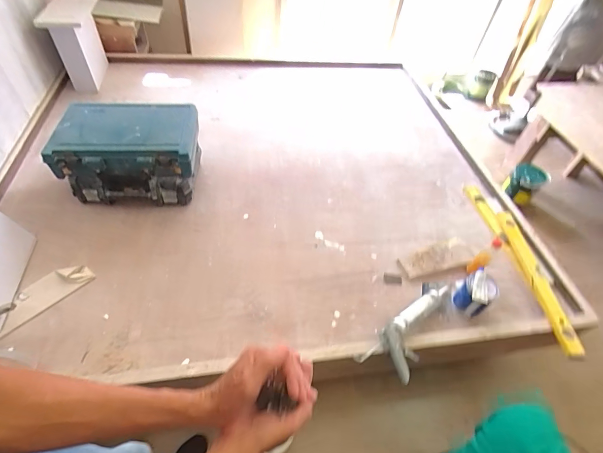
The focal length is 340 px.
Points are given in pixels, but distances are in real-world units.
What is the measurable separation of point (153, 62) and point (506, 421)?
243.0cm

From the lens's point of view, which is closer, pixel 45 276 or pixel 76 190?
pixel 45 276

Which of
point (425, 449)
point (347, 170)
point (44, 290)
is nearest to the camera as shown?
point (44, 290)

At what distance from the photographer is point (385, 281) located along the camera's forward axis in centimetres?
122.6

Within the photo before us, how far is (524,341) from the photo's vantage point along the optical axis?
118.0 centimetres

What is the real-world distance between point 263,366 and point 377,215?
1.119 meters

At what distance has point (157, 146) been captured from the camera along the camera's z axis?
1215mm

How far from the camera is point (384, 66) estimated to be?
2.479 m

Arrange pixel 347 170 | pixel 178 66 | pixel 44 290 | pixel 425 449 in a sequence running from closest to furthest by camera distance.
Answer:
pixel 44 290
pixel 425 449
pixel 347 170
pixel 178 66

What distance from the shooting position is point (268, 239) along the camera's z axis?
4.269 ft

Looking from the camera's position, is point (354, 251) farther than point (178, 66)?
No

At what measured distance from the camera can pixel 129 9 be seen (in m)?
2.038

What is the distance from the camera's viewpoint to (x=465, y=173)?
1.760 m

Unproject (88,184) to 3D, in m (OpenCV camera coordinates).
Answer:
(-0.778, -0.155, 1.261)

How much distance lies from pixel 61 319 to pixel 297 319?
0.713 metres

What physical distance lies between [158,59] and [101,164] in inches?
47.91

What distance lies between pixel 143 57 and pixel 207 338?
1863 millimetres

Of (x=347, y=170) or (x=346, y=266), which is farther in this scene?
(x=347, y=170)

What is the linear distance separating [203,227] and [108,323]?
449 millimetres

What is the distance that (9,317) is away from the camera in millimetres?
1025

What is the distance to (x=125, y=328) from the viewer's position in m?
1.043

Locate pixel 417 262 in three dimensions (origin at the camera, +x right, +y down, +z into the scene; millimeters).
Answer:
(433, 133, 1282)

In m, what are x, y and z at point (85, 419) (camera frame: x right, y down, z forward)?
(-0.219, 0.196, 0.350)
